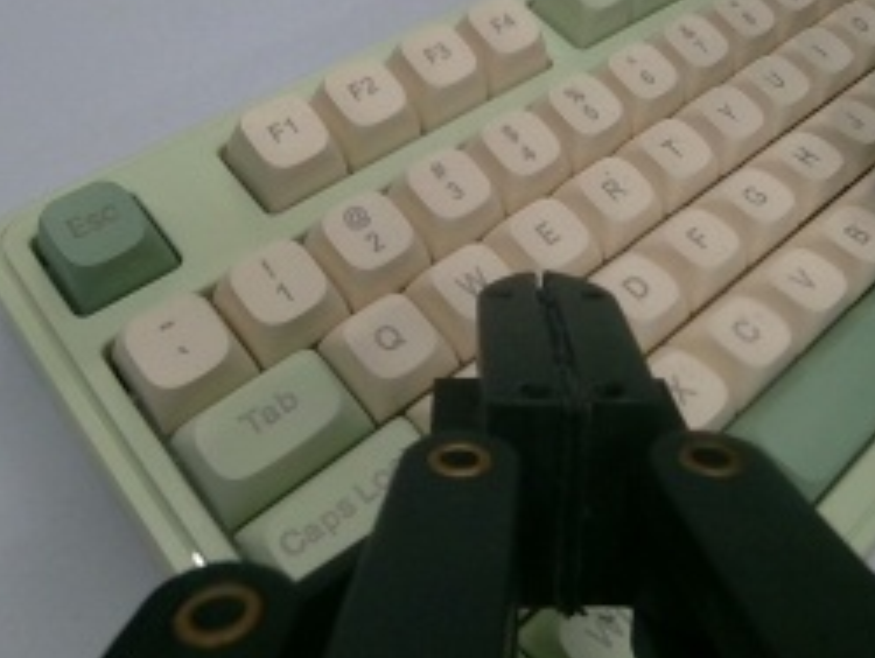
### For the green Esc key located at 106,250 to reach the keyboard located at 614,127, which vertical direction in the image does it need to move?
up

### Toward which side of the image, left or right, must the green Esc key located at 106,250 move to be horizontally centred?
right

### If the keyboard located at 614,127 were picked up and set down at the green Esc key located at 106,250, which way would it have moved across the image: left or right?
left

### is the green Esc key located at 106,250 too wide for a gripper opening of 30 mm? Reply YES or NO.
NO

